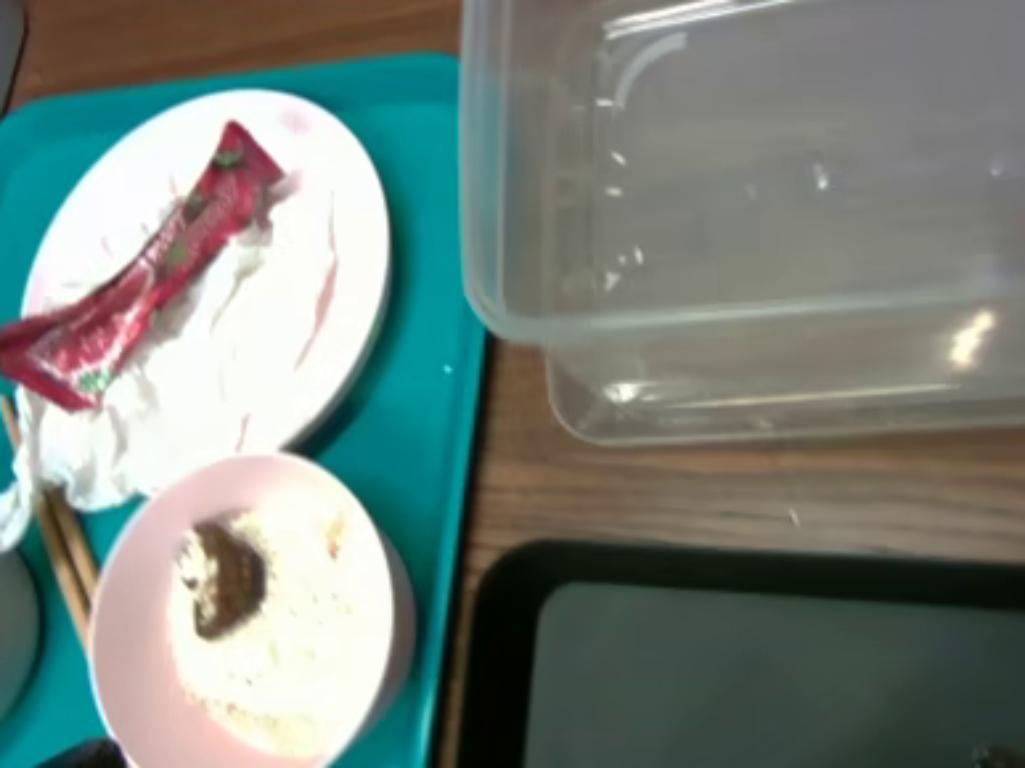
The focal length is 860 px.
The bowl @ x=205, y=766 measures 11.3 centimeters across.
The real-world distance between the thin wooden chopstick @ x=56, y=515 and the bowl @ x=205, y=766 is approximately 15.0 centimeters.
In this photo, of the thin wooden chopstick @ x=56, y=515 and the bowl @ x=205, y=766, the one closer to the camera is the bowl.
